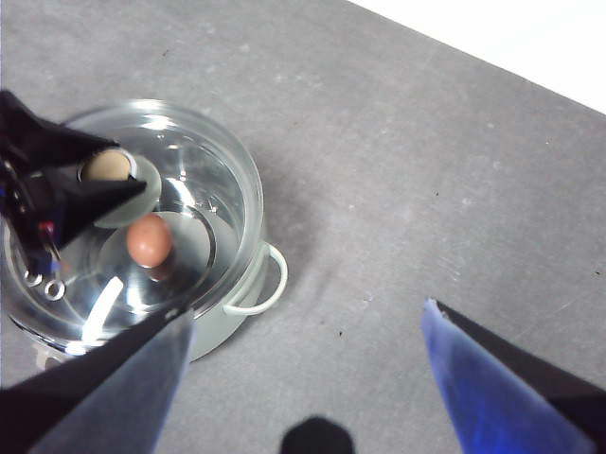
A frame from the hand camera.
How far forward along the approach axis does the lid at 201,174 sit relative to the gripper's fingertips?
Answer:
324 millimeters
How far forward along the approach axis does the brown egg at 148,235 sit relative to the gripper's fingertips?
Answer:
274 millimeters
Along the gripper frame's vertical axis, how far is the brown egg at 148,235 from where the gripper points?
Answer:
90 millimeters down
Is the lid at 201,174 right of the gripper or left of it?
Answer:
left
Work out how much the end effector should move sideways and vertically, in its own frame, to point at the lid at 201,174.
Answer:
114 millimeters left, 40 millimeters down
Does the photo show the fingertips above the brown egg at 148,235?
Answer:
no
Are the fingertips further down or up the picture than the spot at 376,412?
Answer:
up
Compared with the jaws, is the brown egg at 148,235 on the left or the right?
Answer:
left
